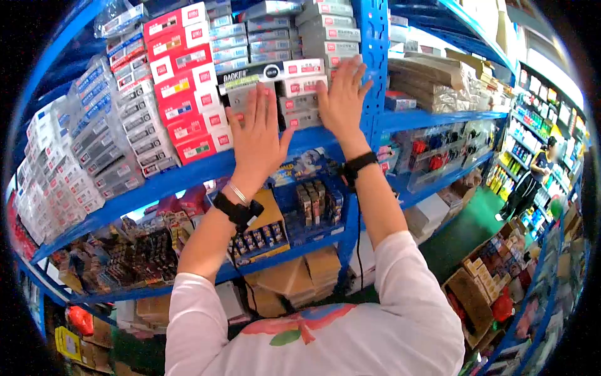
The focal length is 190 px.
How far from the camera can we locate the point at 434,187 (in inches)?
36.80

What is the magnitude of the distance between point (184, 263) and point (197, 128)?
24.3cm

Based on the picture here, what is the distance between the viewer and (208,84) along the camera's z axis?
260 mm

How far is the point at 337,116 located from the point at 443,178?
1.000 meters

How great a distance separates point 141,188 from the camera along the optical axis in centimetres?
30.3

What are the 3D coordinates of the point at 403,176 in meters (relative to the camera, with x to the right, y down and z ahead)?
(0.514, -0.094, 0.912)

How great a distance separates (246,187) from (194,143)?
13.3 centimetres

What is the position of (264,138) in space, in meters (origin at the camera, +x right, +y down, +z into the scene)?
(-0.068, -0.095, 0.312)

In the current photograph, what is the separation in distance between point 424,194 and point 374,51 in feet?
2.729

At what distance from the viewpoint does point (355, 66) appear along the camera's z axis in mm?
305

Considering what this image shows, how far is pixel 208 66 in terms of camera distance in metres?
0.242

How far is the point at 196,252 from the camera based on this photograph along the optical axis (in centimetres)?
28.5

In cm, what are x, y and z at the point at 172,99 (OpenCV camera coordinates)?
(-22.7, -16.3, 24.6)

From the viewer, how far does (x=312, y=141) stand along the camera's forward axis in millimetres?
713

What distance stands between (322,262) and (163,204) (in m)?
0.748

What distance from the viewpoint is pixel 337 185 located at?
0.685 meters

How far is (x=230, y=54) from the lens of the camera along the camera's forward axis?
354 mm
